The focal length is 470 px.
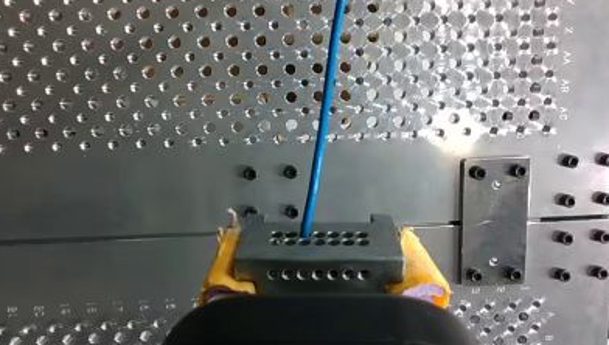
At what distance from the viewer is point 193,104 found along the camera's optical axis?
13.40 inches

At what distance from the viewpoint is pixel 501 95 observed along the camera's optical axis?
1.131ft

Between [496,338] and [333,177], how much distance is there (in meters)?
0.188

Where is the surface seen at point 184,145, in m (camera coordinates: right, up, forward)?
(-0.088, 0.020, 0.345)

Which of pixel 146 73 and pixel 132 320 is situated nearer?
pixel 146 73

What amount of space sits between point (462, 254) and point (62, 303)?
12.16 inches

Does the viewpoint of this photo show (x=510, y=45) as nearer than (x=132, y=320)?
Yes

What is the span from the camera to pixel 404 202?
1.166 ft

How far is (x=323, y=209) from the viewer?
0.355 metres

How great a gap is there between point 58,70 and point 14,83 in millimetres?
32

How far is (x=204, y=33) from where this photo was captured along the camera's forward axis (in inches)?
13.10

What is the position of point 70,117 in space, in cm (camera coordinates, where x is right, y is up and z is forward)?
(-16.7, 3.9, 33.9)

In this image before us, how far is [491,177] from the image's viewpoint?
0.349 metres

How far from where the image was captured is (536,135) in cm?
35.0

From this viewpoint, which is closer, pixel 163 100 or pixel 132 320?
pixel 163 100

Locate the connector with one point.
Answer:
(317, 255)

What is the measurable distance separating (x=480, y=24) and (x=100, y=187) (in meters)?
0.300

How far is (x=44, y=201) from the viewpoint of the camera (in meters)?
0.348
